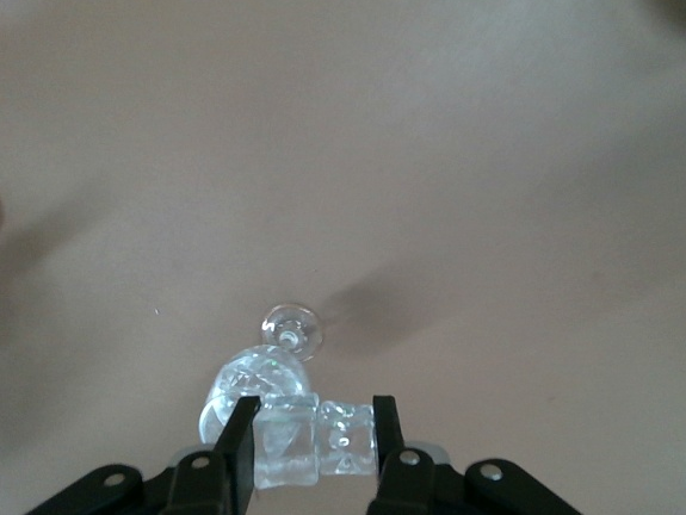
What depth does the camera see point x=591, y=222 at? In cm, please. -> The depth is 46.8 cm.
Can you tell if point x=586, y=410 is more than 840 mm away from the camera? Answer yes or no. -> no
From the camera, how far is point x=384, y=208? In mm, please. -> Looks like 482 mm.
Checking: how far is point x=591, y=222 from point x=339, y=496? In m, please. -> My estimate is 0.422 m.
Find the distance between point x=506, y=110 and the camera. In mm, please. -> Point x=506, y=110 sits about 453 mm away.
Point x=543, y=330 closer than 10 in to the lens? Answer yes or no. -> no
